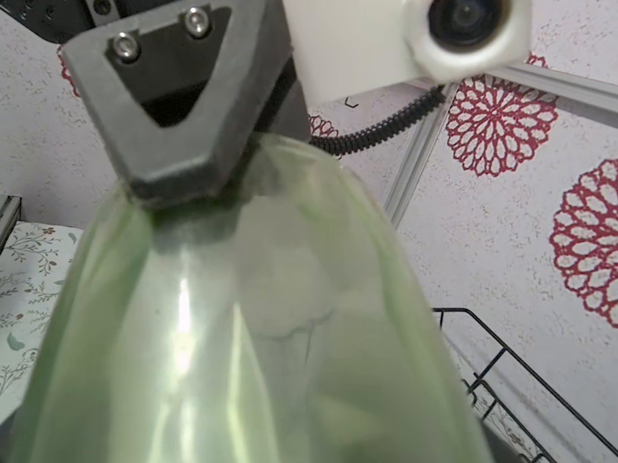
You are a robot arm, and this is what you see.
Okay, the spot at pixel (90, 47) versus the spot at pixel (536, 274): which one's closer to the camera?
The spot at pixel (90, 47).
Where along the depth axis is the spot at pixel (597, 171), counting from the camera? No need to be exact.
About 24in.
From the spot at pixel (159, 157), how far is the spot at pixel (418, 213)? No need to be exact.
About 34in.
